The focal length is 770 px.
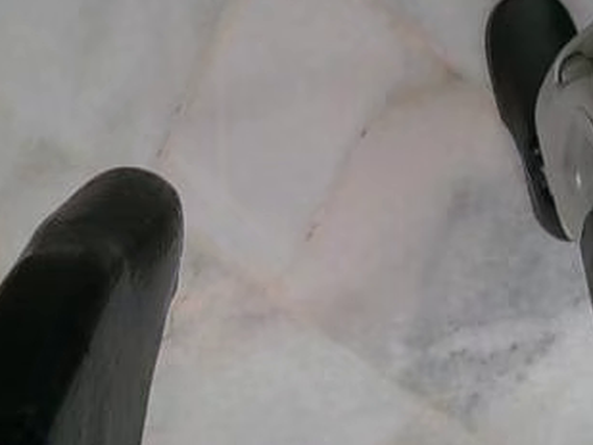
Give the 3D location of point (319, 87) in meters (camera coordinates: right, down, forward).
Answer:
(0.020, -0.109, 0.616)

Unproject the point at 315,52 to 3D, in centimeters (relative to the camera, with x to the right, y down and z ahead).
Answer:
(1.6, -13.5, 60.9)

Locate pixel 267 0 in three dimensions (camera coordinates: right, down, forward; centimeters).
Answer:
(-2.2, -17.6, 60.4)

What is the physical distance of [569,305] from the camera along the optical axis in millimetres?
622

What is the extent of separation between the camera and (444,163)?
24.21 inches

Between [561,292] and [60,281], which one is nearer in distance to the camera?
[60,281]

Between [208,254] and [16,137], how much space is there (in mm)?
194

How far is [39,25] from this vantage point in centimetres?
63.9

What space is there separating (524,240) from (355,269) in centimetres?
14.0

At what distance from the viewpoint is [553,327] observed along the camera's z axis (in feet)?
2.064

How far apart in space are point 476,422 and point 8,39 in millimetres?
513

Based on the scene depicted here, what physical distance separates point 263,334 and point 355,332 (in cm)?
8.1

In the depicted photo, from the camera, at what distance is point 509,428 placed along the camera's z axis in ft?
2.172

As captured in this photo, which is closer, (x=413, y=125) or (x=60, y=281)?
(x=60, y=281)

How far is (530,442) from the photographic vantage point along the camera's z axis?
2.171 ft

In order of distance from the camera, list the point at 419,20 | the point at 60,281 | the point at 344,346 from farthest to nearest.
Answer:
the point at 344,346 → the point at 419,20 → the point at 60,281

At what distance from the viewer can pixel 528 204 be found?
24.20 inches

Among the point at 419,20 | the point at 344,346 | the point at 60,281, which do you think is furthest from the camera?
the point at 344,346

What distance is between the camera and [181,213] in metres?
0.104

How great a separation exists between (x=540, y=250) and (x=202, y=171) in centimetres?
28.5

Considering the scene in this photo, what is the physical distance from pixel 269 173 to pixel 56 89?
0.637 feet

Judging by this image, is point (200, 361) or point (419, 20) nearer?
point (419, 20)

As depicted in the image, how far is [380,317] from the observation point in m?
0.660
